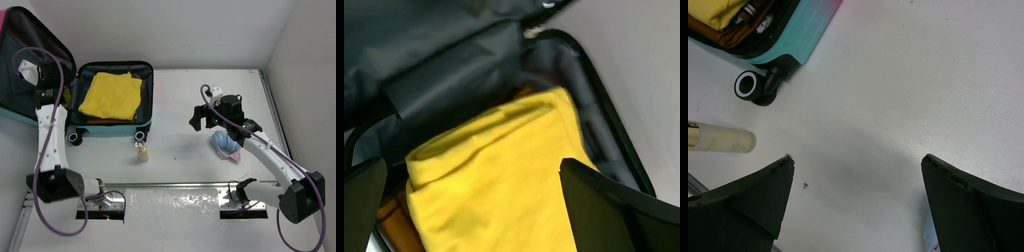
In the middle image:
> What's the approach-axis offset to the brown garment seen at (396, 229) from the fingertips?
37 millimeters.
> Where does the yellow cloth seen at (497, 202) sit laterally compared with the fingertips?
Right 23 millimeters.
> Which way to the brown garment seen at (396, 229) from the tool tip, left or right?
Left.
